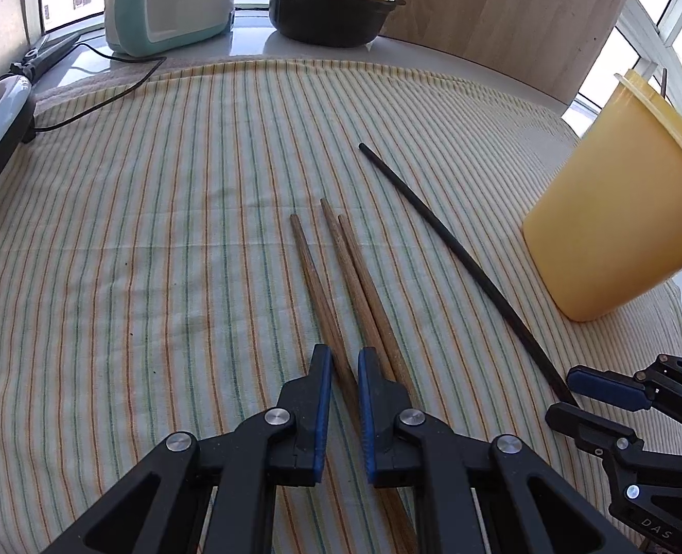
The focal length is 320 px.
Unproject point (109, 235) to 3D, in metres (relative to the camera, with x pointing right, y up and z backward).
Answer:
(-0.117, 0.021, -0.129)

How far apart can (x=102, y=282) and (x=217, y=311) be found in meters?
0.061

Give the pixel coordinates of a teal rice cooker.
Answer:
[171, 2]

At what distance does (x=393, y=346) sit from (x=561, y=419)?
103 mm

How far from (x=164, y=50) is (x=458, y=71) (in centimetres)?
41.1

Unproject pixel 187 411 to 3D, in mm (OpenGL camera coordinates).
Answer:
(-59, -52, -103)

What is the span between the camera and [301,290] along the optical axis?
14.1 centimetres

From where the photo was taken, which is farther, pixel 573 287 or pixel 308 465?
pixel 573 287

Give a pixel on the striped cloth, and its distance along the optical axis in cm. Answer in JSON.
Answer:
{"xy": [161, 260], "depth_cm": 13.1}

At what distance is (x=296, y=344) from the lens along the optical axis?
5.04 inches

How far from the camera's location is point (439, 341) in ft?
0.474

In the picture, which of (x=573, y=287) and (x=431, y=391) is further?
(x=573, y=287)

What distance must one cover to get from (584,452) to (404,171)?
0.220 m

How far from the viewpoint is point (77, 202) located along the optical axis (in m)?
0.131

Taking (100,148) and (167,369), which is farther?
(100,148)

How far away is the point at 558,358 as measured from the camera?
15.6 centimetres

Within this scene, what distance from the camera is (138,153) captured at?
0.159 metres

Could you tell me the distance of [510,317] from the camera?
15.8cm

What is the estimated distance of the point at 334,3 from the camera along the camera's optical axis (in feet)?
0.838
